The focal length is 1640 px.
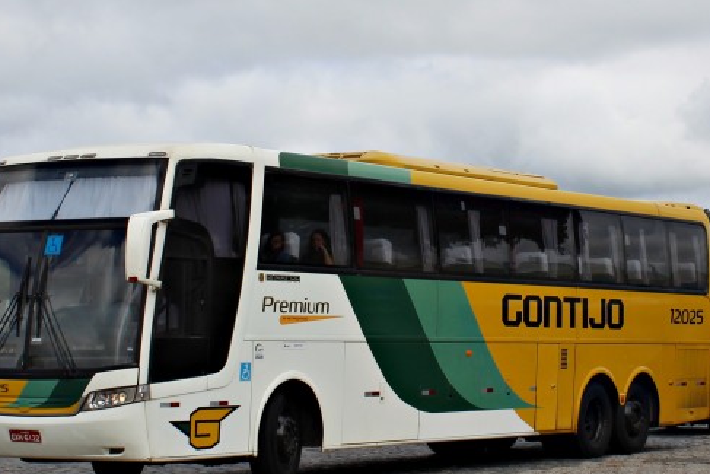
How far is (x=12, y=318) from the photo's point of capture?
15.8 meters

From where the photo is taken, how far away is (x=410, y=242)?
19603 millimetres

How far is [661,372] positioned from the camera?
25.3 metres

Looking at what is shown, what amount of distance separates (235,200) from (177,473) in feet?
15.5

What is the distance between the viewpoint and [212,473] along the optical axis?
1990 cm

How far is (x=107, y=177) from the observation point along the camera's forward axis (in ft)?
53.2

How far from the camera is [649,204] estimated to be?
25579 mm

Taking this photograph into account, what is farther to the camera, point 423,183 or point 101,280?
point 423,183

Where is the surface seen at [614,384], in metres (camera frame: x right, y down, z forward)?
(3.77, 2.14, 24.02)

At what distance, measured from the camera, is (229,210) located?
16.7 m

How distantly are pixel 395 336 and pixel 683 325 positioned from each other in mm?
8085

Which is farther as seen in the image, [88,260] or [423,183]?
[423,183]

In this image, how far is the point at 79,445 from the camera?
50.1 feet

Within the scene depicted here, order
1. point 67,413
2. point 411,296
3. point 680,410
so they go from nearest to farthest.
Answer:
1. point 67,413
2. point 411,296
3. point 680,410

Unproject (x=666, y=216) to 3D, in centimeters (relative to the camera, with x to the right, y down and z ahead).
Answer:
(488, -32, 2585)

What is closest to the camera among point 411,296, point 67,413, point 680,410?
point 67,413

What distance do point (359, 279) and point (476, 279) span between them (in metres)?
2.66

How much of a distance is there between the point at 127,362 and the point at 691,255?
1335cm

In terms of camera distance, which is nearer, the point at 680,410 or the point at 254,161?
the point at 254,161

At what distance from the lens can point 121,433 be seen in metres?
15.3

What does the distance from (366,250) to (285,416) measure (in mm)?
2362

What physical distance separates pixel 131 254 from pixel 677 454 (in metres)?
12.0

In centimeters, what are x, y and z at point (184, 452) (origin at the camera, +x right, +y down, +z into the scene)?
(-164, 207, 1579)
